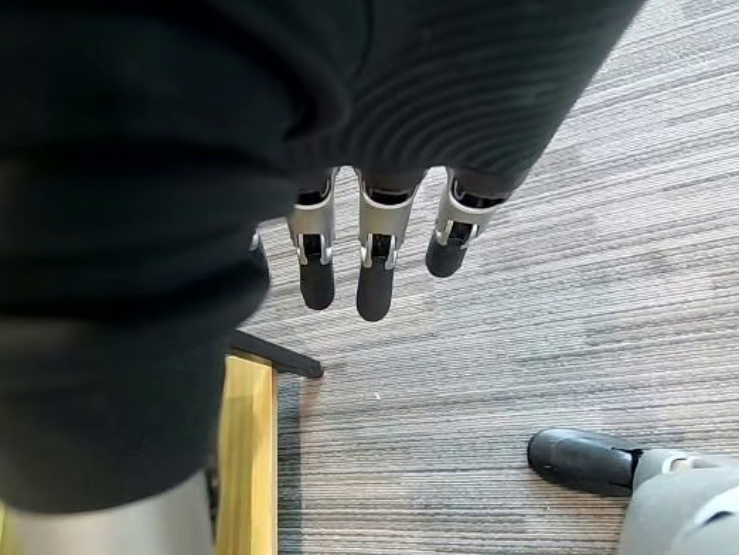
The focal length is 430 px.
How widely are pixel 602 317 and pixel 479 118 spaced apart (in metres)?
0.545

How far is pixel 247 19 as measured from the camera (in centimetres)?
4.6

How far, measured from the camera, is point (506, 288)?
59.5 centimetres

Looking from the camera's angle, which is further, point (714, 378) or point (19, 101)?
point (714, 378)

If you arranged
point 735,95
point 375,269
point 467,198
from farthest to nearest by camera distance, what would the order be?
point 735,95 > point 375,269 > point 467,198

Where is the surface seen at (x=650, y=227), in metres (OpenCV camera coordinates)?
(0.342, -0.059, 0.557)

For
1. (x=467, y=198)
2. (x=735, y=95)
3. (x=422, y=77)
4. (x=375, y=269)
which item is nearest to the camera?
(x=422, y=77)

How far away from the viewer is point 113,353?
47 mm

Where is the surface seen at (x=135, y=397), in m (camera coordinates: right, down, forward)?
(-0.029, 0.015, 0.050)

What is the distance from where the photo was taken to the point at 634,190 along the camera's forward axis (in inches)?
22.73

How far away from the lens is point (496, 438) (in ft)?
1.768

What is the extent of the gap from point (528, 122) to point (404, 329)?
1.840ft

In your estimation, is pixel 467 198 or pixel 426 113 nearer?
pixel 426 113

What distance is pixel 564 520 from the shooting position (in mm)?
487

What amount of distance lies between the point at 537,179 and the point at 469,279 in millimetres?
167

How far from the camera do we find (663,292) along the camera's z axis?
1.737 feet

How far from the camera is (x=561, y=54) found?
0.208 feet

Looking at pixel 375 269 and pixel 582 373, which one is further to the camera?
pixel 582 373

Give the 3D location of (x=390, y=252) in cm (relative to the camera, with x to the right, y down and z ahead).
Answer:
(0.7, -0.8, 15.4)

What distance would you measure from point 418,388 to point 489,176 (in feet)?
1.736

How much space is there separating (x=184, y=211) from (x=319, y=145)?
3.0cm

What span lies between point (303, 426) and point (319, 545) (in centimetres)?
16.5

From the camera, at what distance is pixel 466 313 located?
0.602m
